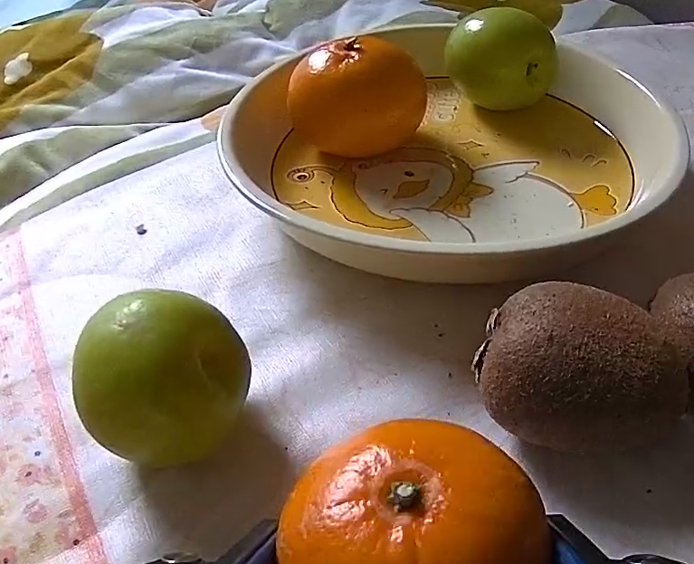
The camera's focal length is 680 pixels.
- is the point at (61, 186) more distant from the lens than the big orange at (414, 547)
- yes
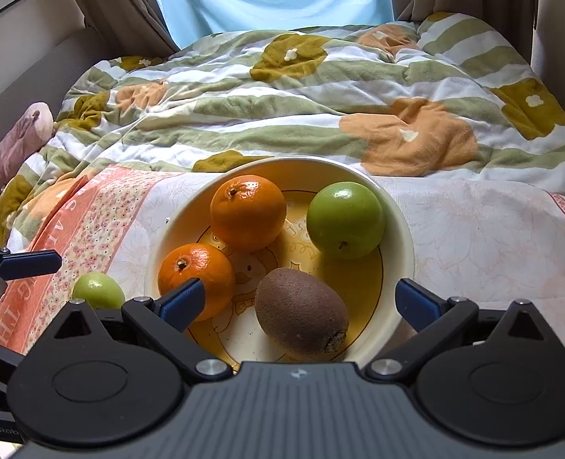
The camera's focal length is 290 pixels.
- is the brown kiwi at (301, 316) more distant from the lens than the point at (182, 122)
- no
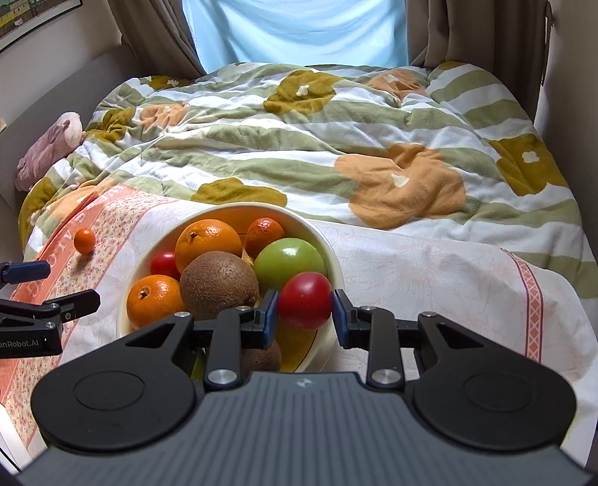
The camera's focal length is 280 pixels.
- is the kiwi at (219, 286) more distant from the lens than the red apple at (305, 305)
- yes
